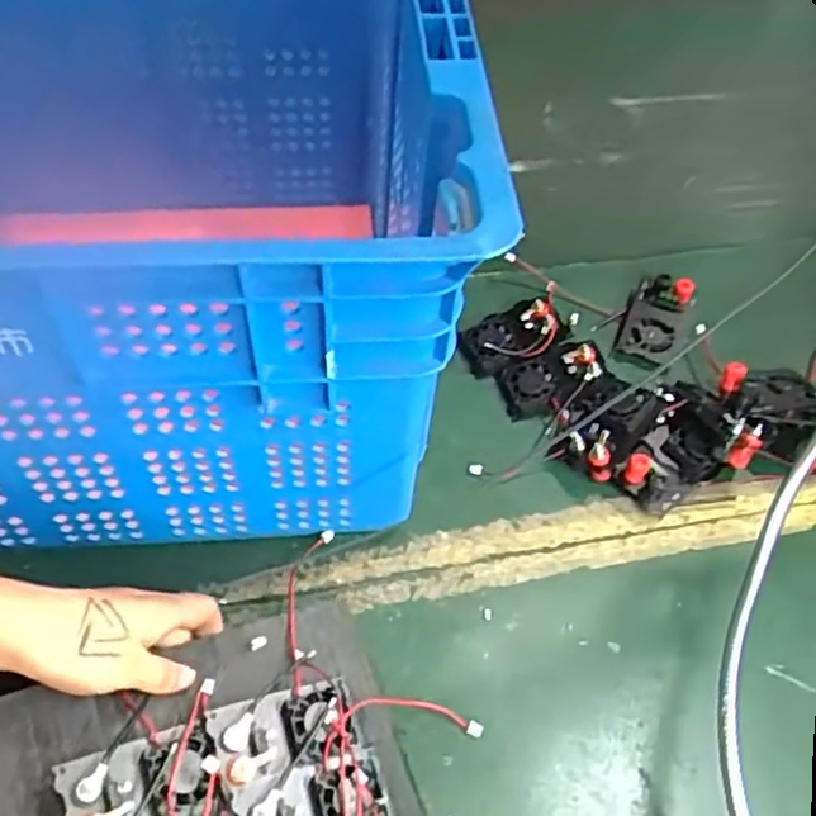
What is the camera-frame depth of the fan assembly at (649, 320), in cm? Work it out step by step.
Edge pixels: (667, 274), (643, 363)
Physical span across the view ≈ 8.4 cm
Apparent span = sqrt((667 - 643)^2 + (363 - 274)^2) = 92 px
Focal length ≈ 830 px
Distance from the camera = focal length * physical span / apparent span = 830 * 8.4 / 92 = 75.8 cm
